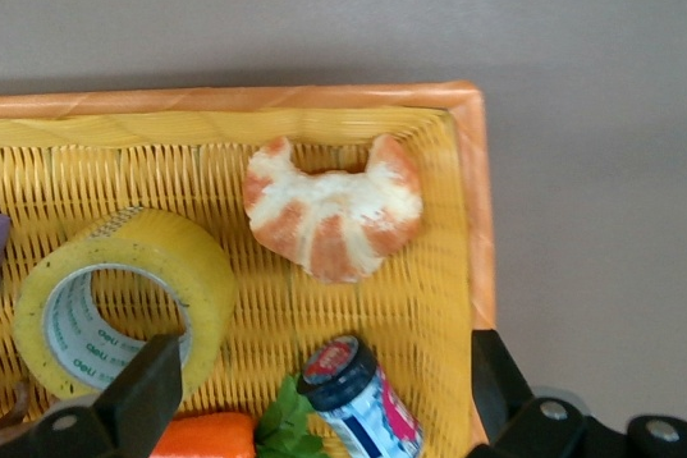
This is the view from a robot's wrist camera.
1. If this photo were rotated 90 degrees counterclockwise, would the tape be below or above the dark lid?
below
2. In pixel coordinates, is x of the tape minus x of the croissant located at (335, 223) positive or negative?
negative
